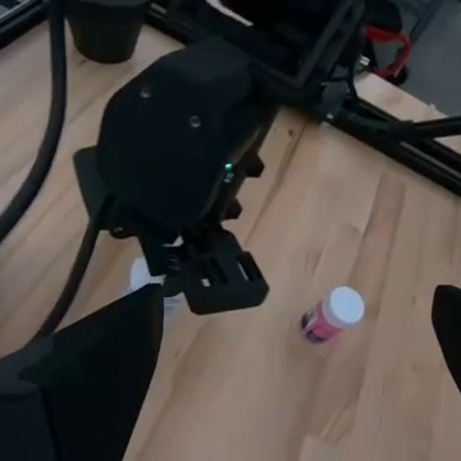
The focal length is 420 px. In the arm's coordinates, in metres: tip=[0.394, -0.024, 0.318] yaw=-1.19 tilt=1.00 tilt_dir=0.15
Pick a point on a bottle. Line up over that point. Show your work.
Bottle: at (337, 313)
Going straight down, the gripper lands at: (152, 456)
Gap right in the image ≈ 0.147 m
Gap up in the image ≈ 0.121 m
Image right, in the arm's axes = (cos(yaw), sin(yaw)) = (cos(-1.19), sin(-1.19)) = (0.372, -0.928)
Image up, in the arm's axes = (-sin(yaw), cos(yaw)) = (0.928, 0.372)
Move = gap right * image right + gap up * image up = 0.147 * (0.372, -0.928) + 0.121 * (0.928, 0.372) = (0.167, -0.091) m
Goal = tip + move = (0.394, -0.024) + (0.167, -0.091) = (0.561, -0.115) m
Length of the move = sqrt(0.167^2 + (-0.091)^2) = 0.190 m
Lined up already (within 0.02 m)? 0.190 >= 0.02, so no
